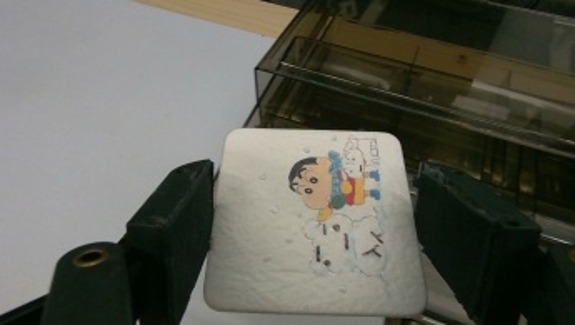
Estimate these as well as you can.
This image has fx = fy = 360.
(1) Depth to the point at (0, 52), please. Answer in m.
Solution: Approximately 0.371 m
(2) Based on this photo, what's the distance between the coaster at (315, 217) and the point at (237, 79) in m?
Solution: Approximately 0.283 m
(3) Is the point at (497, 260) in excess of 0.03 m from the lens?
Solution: Yep
